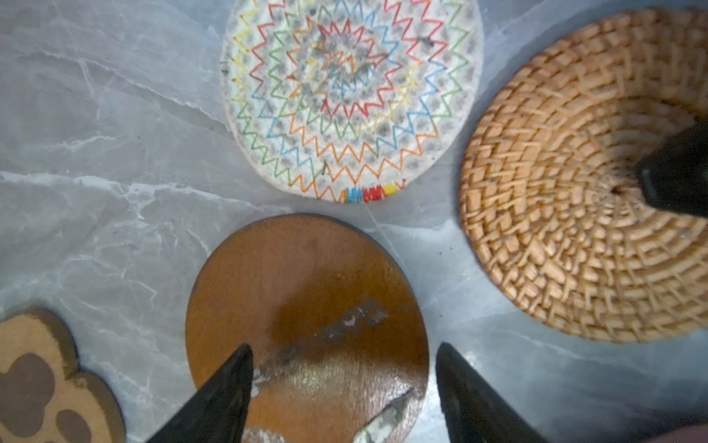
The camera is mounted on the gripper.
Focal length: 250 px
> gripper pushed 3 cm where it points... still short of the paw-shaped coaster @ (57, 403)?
no
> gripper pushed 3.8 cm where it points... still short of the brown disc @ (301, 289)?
no
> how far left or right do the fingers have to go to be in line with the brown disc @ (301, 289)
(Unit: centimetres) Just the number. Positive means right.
-1.7
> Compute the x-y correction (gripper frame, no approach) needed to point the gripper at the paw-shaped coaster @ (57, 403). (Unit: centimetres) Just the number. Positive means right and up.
[-15.7, -5.9]
